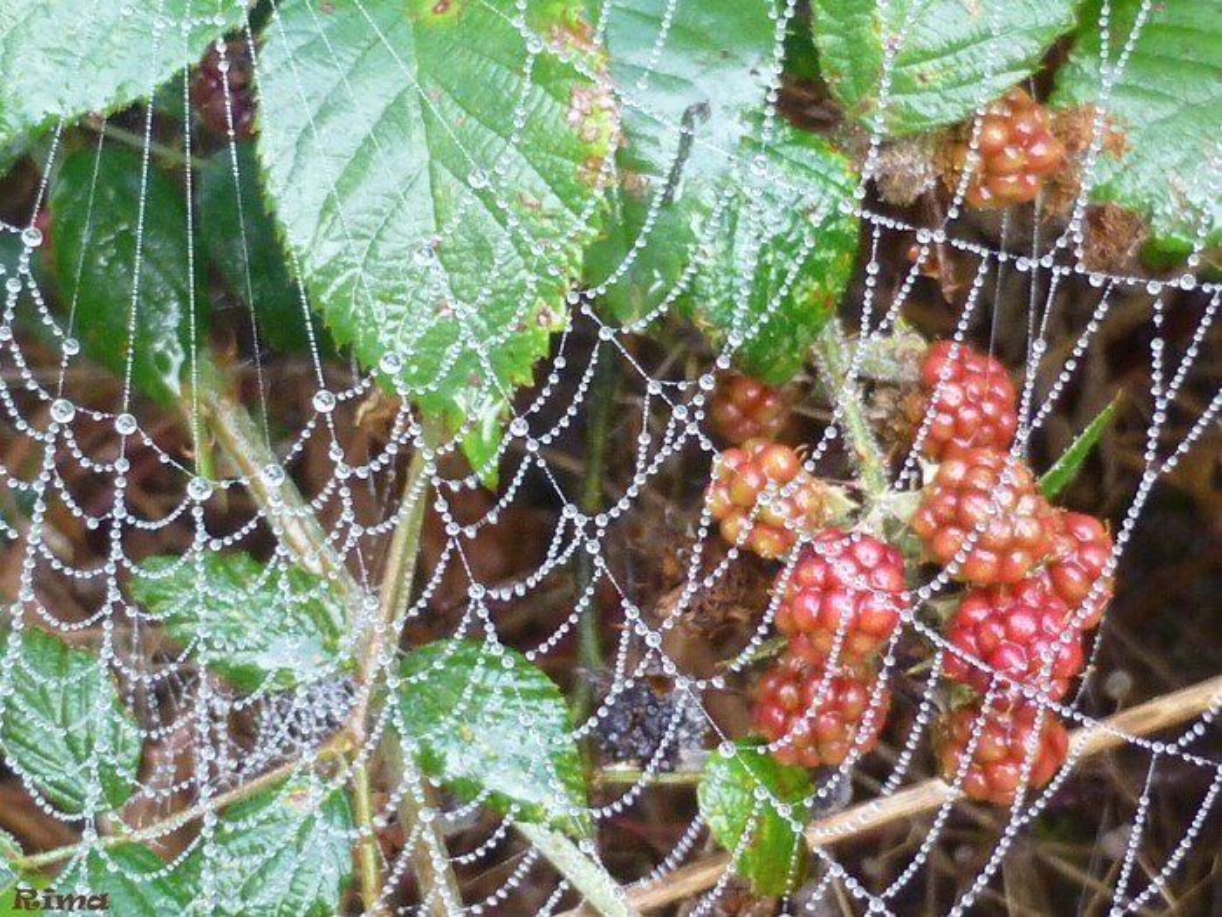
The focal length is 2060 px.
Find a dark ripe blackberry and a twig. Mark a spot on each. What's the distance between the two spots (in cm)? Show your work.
Dark ripe blackberry: at (648, 727), depth: about 26.2 cm
Twig: at (851, 409), depth: about 23.1 cm
Gap across the image: about 4.5 cm
Depth gap = 26.2 - 23.1 = 3.1 cm
Straight-line distance = sqrt(gap across the image^2 + depth gap^2) = sqrt(4.5^2 + 3.1^2) = 5.5 cm
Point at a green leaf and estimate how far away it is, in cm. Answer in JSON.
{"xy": [779, 255], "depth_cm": 22.4}
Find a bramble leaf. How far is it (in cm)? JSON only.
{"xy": [126, 268], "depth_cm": 24.8}
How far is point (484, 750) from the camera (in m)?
0.234
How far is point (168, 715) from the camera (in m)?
0.301
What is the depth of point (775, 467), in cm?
21.9
